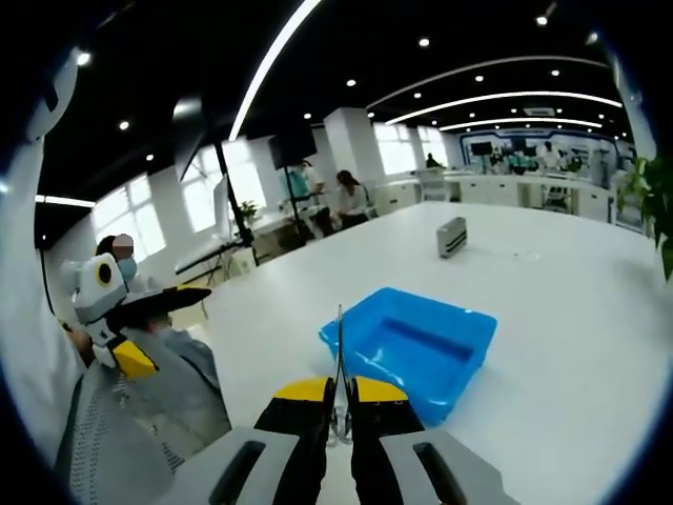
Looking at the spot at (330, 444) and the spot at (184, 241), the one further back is the spot at (184, 241).
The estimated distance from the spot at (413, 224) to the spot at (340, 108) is 12.9 ft.
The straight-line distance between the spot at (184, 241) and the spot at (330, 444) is 14.7 ft.
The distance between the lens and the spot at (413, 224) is 2.6 ft.
